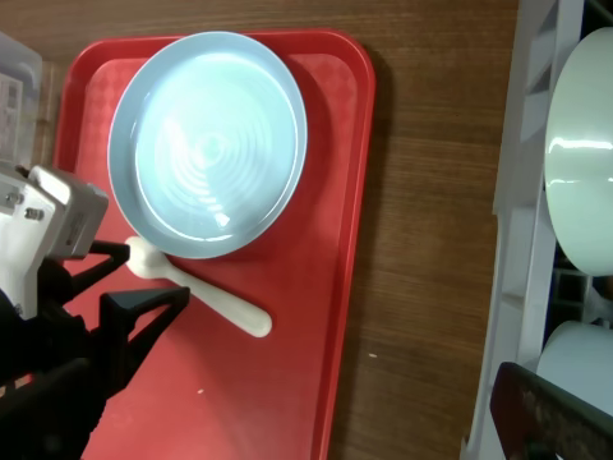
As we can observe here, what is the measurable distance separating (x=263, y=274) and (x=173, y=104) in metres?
0.17

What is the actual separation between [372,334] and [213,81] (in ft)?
0.79

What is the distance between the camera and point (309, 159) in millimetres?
323

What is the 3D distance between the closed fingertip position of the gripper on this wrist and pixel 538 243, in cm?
14.2

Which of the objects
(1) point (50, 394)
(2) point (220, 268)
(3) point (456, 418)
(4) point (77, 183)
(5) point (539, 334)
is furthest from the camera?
(2) point (220, 268)

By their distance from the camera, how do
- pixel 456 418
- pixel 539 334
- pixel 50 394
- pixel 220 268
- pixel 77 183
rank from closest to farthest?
pixel 50 394, pixel 539 334, pixel 77 183, pixel 456 418, pixel 220 268

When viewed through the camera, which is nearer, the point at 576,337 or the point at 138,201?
the point at 576,337

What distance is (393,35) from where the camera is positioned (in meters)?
0.31

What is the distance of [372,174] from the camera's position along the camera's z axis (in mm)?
310

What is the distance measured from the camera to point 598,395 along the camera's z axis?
163 mm

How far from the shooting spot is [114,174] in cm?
35.8

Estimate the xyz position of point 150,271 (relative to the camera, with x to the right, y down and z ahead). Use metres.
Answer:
(-0.135, 0.036, 0.353)

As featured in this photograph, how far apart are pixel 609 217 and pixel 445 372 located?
0.16 metres

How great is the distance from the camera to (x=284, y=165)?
1.062 feet

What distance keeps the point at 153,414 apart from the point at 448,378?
248 millimetres

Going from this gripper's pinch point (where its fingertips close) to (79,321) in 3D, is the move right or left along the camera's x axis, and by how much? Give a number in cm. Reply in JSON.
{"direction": "left", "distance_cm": 12.4}

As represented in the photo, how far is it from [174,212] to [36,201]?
153mm

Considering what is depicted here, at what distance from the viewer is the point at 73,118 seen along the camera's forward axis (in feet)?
1.28

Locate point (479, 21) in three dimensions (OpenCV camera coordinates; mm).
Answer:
(122, -147, 293)

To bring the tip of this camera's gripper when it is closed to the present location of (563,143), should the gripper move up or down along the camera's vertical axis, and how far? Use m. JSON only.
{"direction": "up", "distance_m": 0.069}

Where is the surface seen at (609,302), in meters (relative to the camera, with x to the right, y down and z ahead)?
(0.174, 0.041, 0.241)

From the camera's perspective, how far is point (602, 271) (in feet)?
0.64

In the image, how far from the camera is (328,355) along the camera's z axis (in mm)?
307

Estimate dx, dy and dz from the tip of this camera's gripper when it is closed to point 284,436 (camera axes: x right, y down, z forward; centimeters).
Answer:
(-1.4, 12.5, 22.5)

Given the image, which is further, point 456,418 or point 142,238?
point 142,238

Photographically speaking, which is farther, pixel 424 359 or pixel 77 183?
pixel 424 359

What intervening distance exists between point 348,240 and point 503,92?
0.484ft
